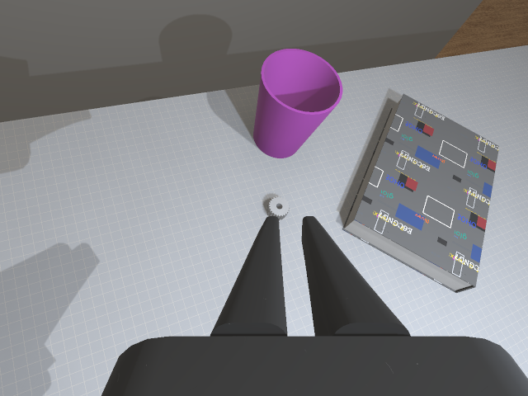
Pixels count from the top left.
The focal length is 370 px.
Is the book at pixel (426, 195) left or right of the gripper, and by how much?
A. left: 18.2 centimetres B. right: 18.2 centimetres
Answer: B.
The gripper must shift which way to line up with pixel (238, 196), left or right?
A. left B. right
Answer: A.
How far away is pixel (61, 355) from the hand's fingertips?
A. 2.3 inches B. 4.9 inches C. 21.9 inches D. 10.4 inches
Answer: D.
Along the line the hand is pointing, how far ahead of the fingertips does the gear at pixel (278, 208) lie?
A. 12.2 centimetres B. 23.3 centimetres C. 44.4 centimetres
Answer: B.
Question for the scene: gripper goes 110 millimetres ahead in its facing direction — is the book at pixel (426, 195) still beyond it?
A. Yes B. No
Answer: A.
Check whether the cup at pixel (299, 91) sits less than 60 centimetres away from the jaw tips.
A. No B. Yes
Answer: B.
